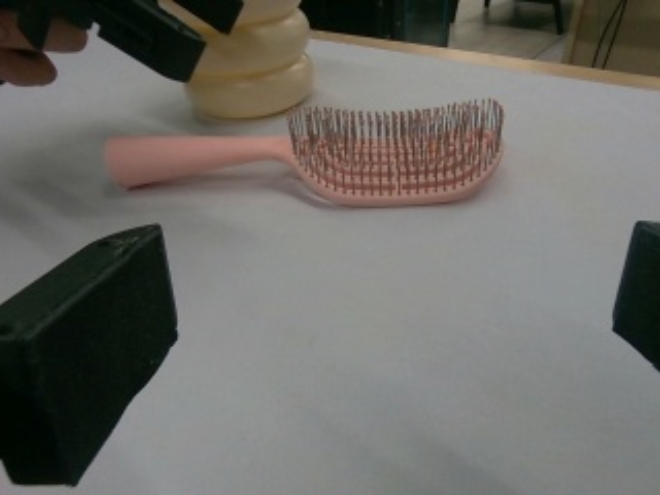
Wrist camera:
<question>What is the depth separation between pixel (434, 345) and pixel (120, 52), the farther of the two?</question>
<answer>35.0 cm</answer>
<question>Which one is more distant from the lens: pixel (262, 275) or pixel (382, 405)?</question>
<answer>pixel (262, 275)</answer>
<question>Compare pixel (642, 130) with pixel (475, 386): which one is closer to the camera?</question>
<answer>pixel (475, 386)</answer>
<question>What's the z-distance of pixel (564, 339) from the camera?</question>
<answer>16.0 cm</answer>
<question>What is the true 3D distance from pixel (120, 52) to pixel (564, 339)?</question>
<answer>54.0 cm</answer>
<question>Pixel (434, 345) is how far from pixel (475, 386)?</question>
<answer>2.2 cm</answer>
